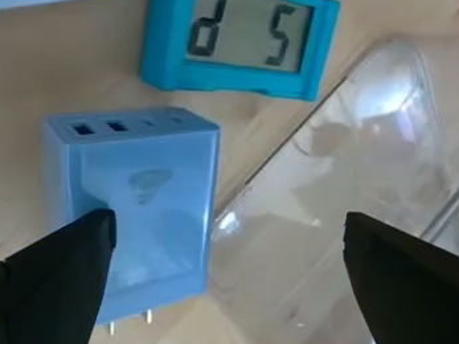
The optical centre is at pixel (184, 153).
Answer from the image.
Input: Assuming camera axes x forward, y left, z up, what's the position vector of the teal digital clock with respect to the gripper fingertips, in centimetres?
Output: (2.0, -0.7, 5.6)
